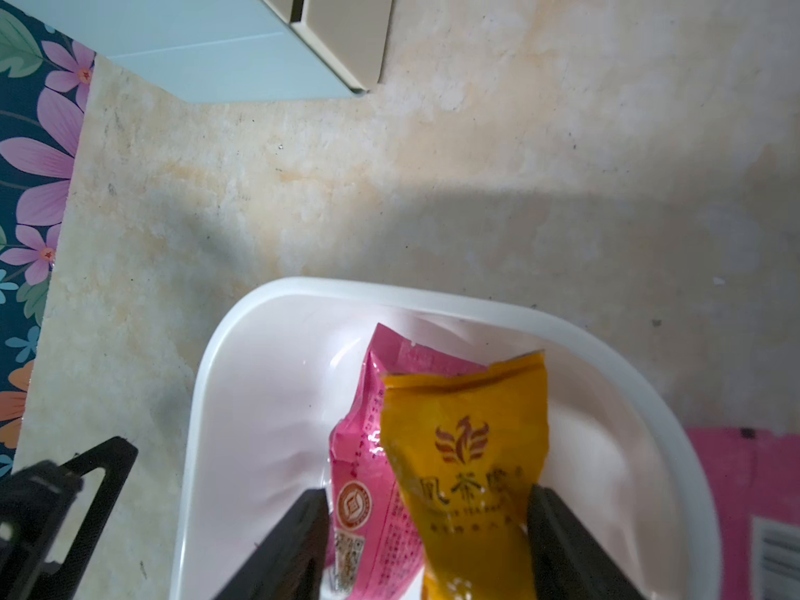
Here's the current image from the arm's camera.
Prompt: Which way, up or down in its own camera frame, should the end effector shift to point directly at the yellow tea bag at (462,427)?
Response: up

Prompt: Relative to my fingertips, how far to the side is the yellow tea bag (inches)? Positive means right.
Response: 0.6

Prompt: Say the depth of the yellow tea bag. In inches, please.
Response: 3.8

